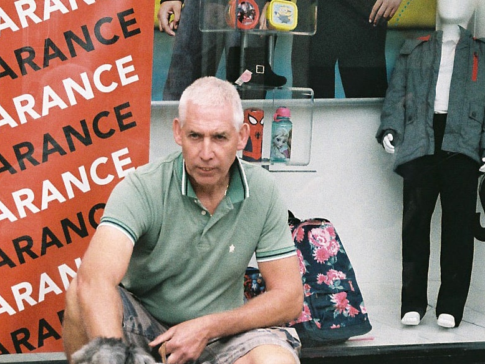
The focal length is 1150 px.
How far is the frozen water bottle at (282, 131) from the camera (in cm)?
587.1
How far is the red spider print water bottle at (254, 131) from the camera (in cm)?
580.5
